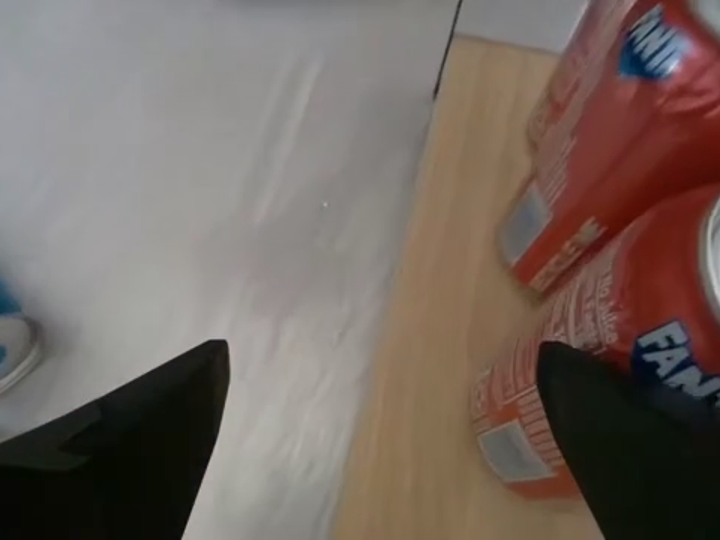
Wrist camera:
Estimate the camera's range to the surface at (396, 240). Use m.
I'd estimate 0.277 m.
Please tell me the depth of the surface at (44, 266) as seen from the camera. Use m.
About 0.254 m.
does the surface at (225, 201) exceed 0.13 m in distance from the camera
yep
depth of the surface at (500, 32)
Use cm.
Maybe 35.9 cm.
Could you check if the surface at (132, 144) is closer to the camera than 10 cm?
nope
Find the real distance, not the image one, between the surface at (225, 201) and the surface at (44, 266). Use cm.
Estimated: 10.4 cm.
